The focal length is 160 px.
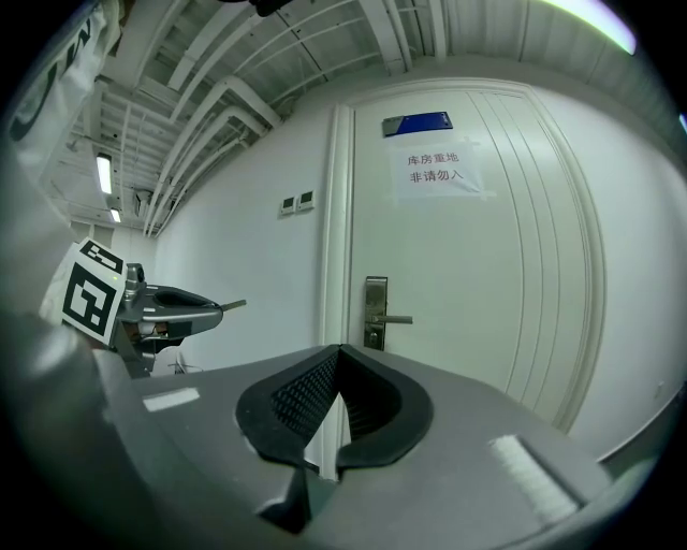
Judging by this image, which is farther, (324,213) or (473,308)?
(324,213)

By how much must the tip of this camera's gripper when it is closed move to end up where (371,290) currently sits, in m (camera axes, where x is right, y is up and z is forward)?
(0.103, -0.013, 0.412)

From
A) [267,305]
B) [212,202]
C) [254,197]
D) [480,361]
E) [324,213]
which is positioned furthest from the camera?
[212,202]

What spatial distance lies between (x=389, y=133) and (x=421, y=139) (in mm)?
134

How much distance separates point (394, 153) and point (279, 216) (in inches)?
23.13

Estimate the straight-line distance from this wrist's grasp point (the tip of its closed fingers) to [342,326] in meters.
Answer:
0.469

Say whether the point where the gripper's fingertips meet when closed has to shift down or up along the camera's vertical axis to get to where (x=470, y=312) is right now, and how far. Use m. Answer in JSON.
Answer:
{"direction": "down", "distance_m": 0.068}

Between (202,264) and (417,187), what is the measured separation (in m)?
1.634

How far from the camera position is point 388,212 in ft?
1.721

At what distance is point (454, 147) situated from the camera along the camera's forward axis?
0.427 metres

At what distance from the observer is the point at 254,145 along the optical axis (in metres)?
1.013

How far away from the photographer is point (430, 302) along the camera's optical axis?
0.444m

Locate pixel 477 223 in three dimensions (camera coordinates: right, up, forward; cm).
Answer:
(40.7, 14.0, 39.7)

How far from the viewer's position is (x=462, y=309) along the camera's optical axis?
1.315 ft

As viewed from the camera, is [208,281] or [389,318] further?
[208,281]

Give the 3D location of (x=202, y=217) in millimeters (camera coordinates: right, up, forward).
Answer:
(-1416, 533, 1298)

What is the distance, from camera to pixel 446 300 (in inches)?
16.72

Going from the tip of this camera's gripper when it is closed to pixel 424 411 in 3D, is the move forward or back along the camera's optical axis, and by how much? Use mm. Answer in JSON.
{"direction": "back", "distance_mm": 63}

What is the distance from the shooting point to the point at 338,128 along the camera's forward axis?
630 mm

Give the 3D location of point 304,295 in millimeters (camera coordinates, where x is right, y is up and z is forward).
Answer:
(-154, -104, 643)

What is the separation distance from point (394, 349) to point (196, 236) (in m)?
1.927

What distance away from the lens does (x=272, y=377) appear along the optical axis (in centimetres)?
6.4

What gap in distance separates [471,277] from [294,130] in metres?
1.196

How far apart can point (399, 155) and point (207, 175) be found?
7.218ft

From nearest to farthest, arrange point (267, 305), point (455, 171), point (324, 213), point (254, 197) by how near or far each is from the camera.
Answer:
1. point (455, 171)
2. point (324, 213)
3. point (267, 305)
4. point (254, 197)

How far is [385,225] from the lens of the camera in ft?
1.723

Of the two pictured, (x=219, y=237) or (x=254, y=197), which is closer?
(x=254, y=197)
